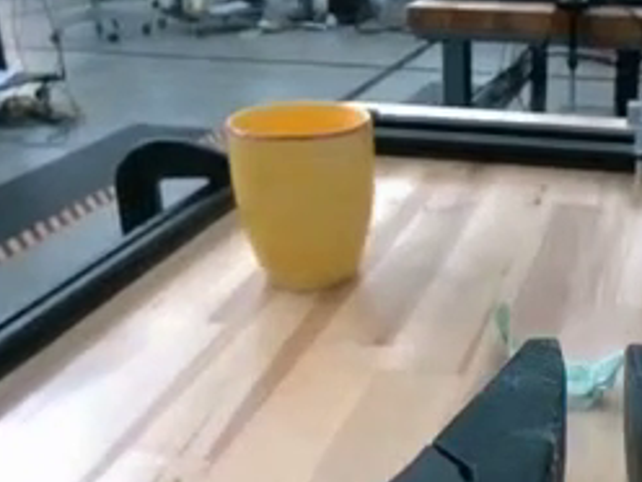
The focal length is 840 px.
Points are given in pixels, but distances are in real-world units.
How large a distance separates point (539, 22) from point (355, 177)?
3.891 ft

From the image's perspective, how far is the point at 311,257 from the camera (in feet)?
1.736

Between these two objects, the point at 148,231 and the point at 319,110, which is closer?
the point at 319,110

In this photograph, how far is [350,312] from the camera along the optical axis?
50.9 cm

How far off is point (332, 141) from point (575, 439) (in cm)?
22.5

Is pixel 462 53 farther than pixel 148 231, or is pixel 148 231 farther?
pixel 462 53

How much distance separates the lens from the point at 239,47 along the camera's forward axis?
5324 millimetres

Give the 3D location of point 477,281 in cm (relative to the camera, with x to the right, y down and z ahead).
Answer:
(10.0, 2.6, 53.1)

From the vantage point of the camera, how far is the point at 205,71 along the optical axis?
15.630 feet

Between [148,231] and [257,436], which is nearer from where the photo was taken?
[257,436]

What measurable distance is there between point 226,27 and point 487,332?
17.597 feet

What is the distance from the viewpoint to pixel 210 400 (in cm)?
43.7

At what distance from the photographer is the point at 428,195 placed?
0.690 meters

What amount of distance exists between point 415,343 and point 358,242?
0.099 meters

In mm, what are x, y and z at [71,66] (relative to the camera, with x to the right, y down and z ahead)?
(-1322, -960, 5059)

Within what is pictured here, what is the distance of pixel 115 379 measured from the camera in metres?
0.463

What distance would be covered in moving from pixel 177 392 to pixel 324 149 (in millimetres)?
158

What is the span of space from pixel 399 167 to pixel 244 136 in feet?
0.913

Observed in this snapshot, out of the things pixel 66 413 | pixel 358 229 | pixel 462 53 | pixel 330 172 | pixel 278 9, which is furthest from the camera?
pixel 278 9

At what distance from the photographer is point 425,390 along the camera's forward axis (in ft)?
1.385

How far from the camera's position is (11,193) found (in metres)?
3.573

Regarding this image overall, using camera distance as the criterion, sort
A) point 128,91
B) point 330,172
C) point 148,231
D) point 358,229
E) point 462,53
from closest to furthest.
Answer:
1. point 330,172
2. point 358,229
3. point 148,231
4. point 462,53
5. point 128,91

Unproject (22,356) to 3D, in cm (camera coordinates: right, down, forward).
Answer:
(-15.2, 6.1, 48.9)
